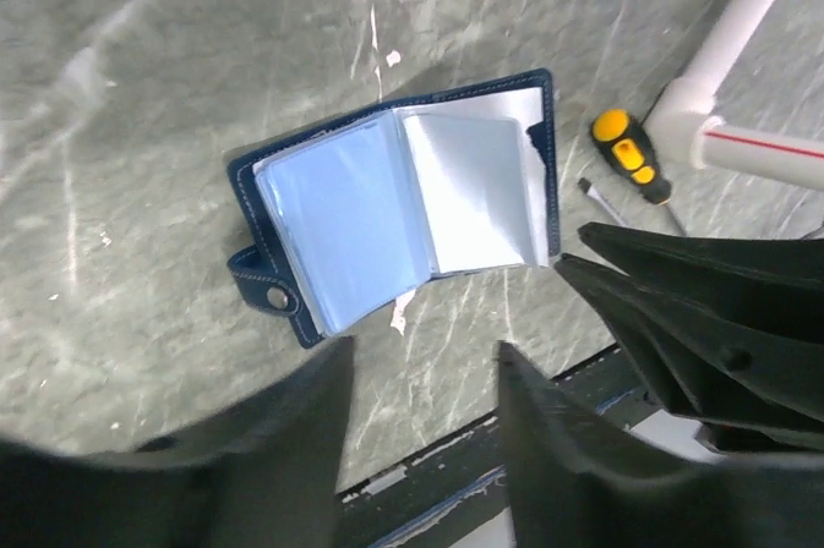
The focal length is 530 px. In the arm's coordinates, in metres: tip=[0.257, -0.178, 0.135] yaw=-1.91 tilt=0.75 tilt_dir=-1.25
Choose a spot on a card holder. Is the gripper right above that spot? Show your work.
Card holder: at (399, 198)
Going straight down, the gripper lands at: (279, 233)
Gap right in the picture ≈ 0.059 m
Gap up in the picture ≈ 0.006 m
Picture right, in the arm's axes = (cos(yaw), sin(yaw)) = (cos(-1.91), sin(-1.91)) = (-0.333, -0.943)
Picture up, in the arm's axes = (-sin(yaw), cos(yaw)) = (0.943, -0.333)
Move = gap right × picture right + gap up × picture up = 0.059 × (-0.333, -0.943) + 0.006 × (0.943, -0.333) = (-0.014, -0.058) m
New position = tip + move = (0.257, -0.178) + (-0.014, -0.058) = (0.243, -0.236) m
Length of the move = √((-0.014)² + (-0.058)²) = 0.060 m
Lined up (within 0.02 m)? 0.060 ≥ 0.02, so no
